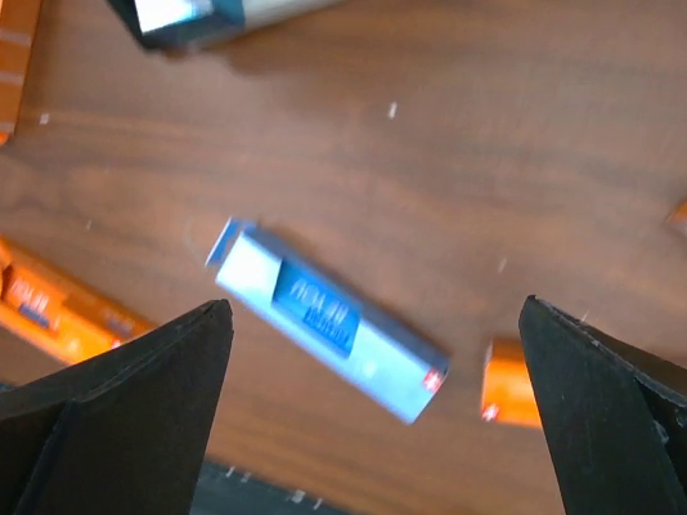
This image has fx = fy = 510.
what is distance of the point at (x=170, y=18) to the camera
28.5 cm
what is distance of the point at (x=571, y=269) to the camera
30.6 cm
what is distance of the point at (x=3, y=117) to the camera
39.8 cm
